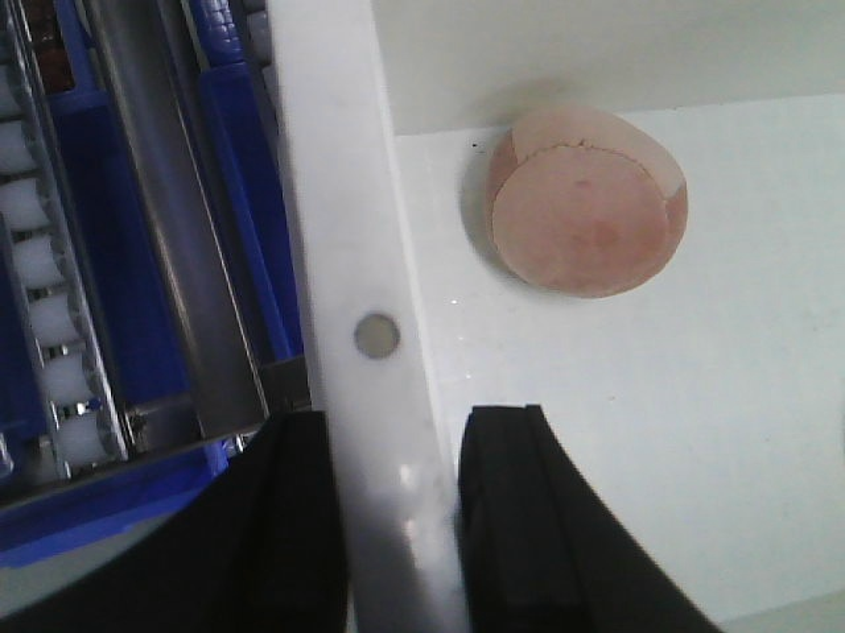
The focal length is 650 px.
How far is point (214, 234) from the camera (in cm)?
37.7
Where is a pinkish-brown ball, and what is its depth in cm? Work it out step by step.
Pixel: (585, 191)
Opposite edges: (488, 175), (683, 230)
Apparent span = √((683 − 488)² + (230 − 175)²) = 203 px
Physical span ≈ 9.4 cm
Distance = focal length × physical span ÷ apparent span = 650 × 9.4 ÷ 203 = 30.1 cm
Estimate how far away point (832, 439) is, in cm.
32.9
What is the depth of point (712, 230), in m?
0.350
